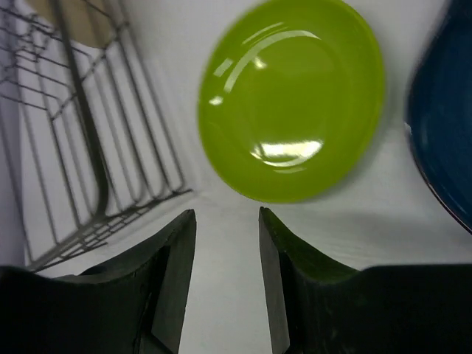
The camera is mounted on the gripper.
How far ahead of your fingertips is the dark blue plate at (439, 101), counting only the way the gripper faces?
5.4 cm
